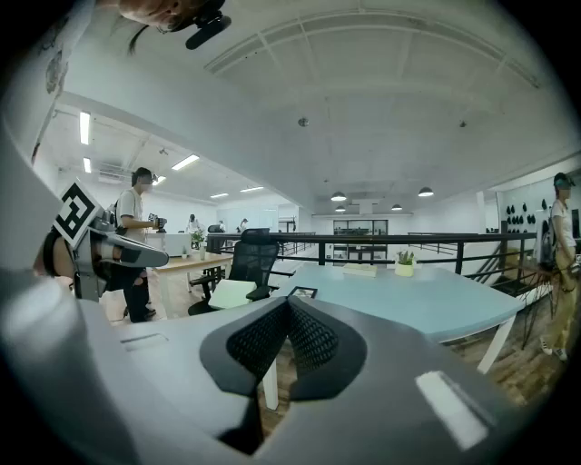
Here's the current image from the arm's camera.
[request] dist the surface at (361, 187) to the surface at (176, 302) in centimetres?
[reply] Approx. 661 centimetres
[request] The surface at (279, 201) is how far from the surface at (303, 203) in centimetres?
[reply] Approx. 122 centimetres
[request] Tell me the distance from the camera to the surface at (351, 270). Give it in centimetres.
[reply] Approx. 85 centimetres
[request] Work out how far the surface at (228, 216) is from the camera's viewpoint. Give it in centimetres.
[reply] Approx. 574 centimetres
[request] Please tell me the depth of the surface at (292, 282) as seen from the camera. Give it in centimetres.
[reply] Approx. 73 centimetres
[request] Checking: how far is the surface at (176, 302) from my camera right now in centimetres?
[reply] Approx. 167 centimetres
